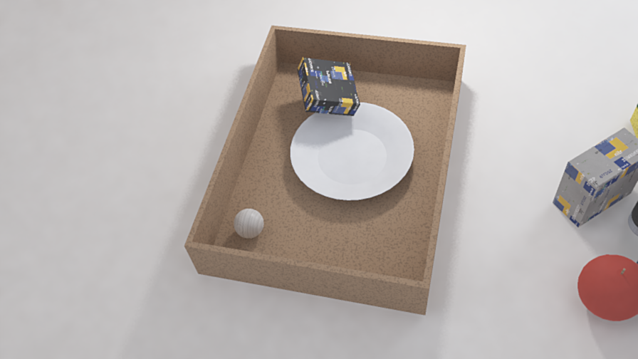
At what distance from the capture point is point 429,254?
0.776 metres

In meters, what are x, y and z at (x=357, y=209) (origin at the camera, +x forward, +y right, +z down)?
(0.906, 0.053, 0.041)

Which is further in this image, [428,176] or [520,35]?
[520,35]

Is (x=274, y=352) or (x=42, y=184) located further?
(x=42, y=184)

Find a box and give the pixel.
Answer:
(327, 87)

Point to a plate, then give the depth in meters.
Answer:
[352,152], 0.958 meters

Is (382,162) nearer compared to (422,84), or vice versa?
(382,162)

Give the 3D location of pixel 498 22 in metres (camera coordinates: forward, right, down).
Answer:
(1.098, 0.299, -0.261)

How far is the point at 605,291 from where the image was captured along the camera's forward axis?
74.5 centimetres

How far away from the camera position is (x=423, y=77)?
1034mm

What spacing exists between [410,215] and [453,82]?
0.253 meters

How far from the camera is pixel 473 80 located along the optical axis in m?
1.028

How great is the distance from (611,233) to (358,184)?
1.107 ft

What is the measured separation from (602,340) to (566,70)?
1.439 feet

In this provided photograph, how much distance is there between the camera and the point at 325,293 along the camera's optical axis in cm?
82.7

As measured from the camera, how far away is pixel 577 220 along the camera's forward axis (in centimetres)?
85.8

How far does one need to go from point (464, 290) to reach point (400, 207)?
0.144 m

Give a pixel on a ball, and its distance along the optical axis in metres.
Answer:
(248,223), 0.864 metres

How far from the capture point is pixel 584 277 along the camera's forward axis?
768 millimetres

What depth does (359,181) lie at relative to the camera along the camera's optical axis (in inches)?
36.53
